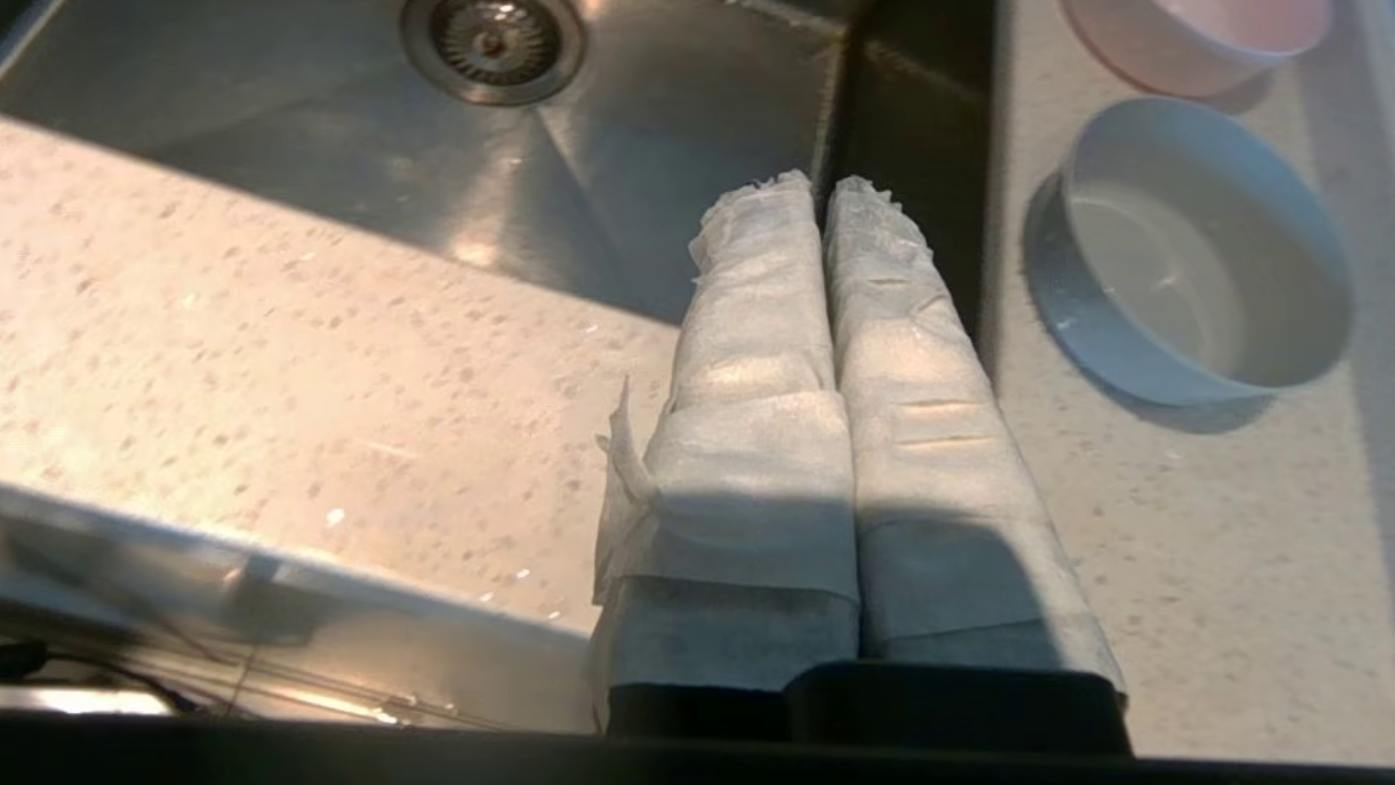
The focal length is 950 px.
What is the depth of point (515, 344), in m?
0.292
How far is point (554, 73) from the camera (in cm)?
64.4
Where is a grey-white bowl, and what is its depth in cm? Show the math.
Pixel: (1195, 249)
Edges: (1030, 271), (1334, 228)
Size in the image = sqrt((1334 - 1030)**2 + (271 - 228)**2) = 307 px
Physical size ~ 12.2 cm
Distance from the camera = focal length * physical size / size in the image = 950 * 12.2 / 307 = 37.8 cm
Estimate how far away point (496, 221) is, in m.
0.579
